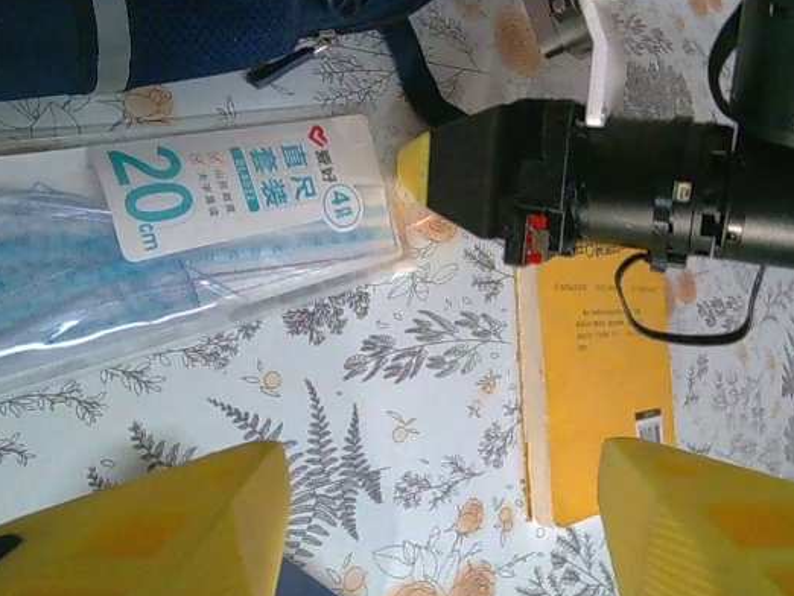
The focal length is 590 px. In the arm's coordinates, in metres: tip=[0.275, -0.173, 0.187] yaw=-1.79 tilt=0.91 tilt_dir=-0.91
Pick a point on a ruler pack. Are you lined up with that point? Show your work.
Ruler pack: pixel (247, 195)
Going straight down, the gripper lands at: (156, 413)
Error right in the image ~ 0.027 m
Error up in the image ~ 0.090 m
Image right, in the arm's axes = (cos(yaw), sin(yaw)) = (cos(-1.79), sin(-1.79)) = (-0.217, -0.976)
Image up, in the arm's axes = (-sin(yaw), cos(yaw)) = (0.976, -0.217)
Move = error right * image right + error up * image up = 0.027 * (-0.217, -0.976) + 0.090 * (0.976, -0.217) = (0.082, -0.046) m
Goal = tip + move = (0.275, -0.173) + (0.082, -0.046) = (0.357, -0.219) m
Length of the move = sqrt(0.082**2 + (-0.046)**2) = 0.094 m
Lined up (within 0.02 m)? 0.094 >= 0.02, so no
